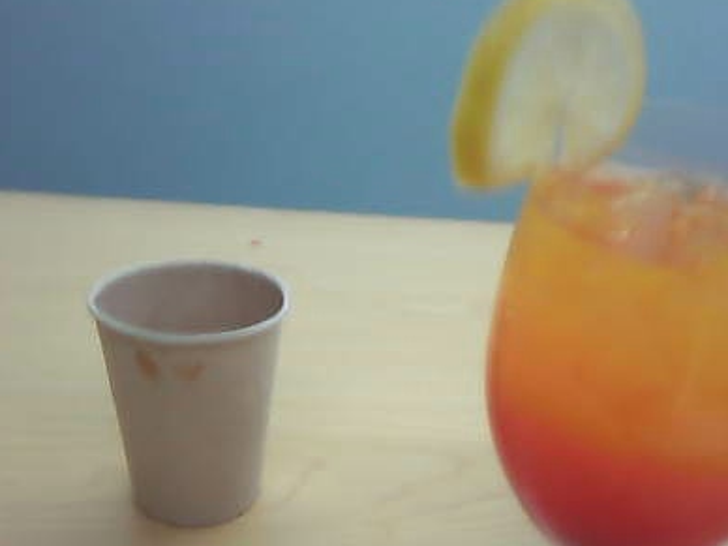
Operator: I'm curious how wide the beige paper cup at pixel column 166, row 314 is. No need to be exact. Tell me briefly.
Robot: About 0.06m, judging by the image.
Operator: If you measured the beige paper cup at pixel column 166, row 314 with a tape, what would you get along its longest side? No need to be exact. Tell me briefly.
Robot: My estimate is 0.11m.
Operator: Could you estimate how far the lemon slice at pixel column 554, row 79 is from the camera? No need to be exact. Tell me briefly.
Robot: It's about 0.17m away.
